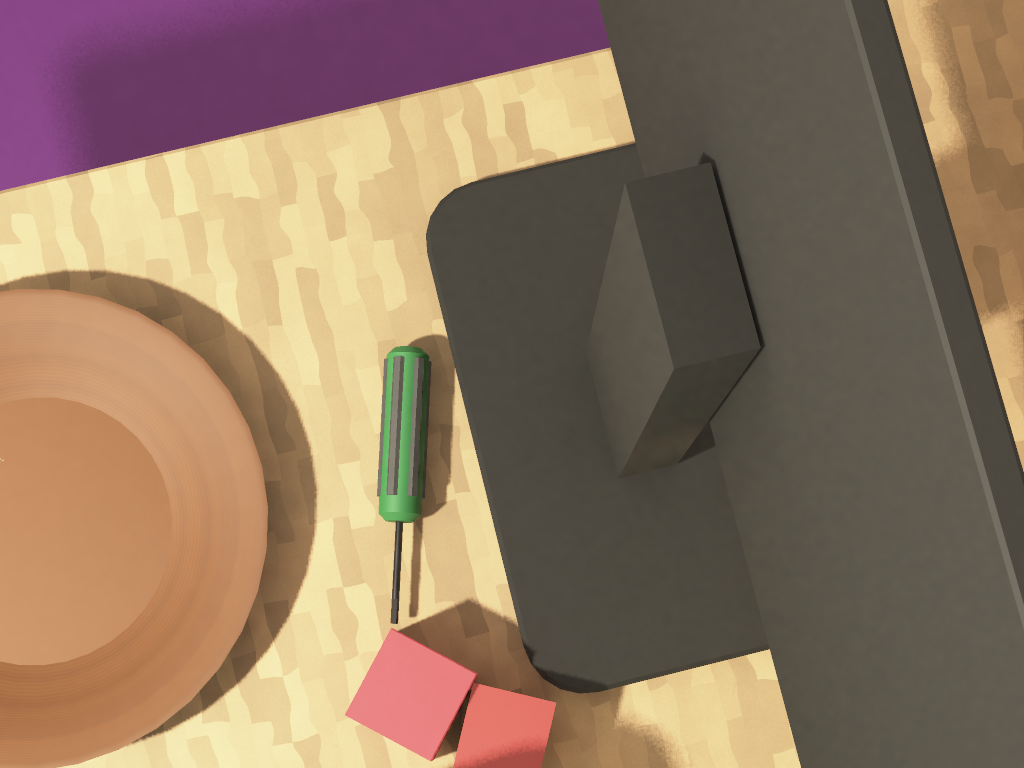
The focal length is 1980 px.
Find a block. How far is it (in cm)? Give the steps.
Location: (504, 730)
Edge pixels: (463, 724), (546, 744)
Size in the image = √((546 − 463)² + (744 − 724)²) = 85 px
Real size ≈ 3.4 cm
Distance from the camera = focal length × real size / size in the image = 1980 × 3.4 / 85 = 79.2 cm
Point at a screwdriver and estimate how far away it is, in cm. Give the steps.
Location: (403, 446)
Edge pixels: (394, 623), (408, 346)
Size in the image = √((408 − 394)² + (623 − 346)²) = 277 px
Real size ≈ 11.4 cm
Distance from the camera = focal length × real size / size in the image = 1980 × 11.4 / 277 = 81.5 cm
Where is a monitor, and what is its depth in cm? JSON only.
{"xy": [791, 374], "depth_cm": 52.5}
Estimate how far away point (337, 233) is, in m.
0.845
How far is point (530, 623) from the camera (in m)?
0.809
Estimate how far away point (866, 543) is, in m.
0.481
